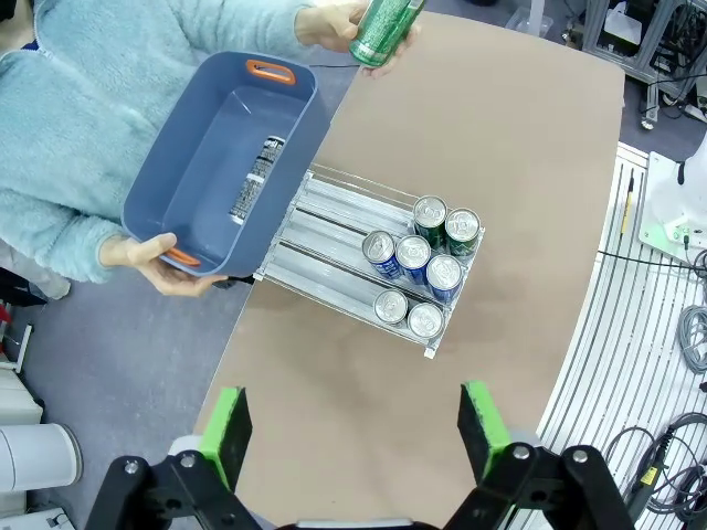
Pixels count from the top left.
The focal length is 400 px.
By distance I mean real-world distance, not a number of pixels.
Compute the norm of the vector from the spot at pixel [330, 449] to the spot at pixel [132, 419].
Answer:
~1.633 m
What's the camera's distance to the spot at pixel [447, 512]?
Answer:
~0.600 m
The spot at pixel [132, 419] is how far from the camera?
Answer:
~1.761 m
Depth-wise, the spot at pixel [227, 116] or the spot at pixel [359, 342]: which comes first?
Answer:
the spot at pixel [227, 116]
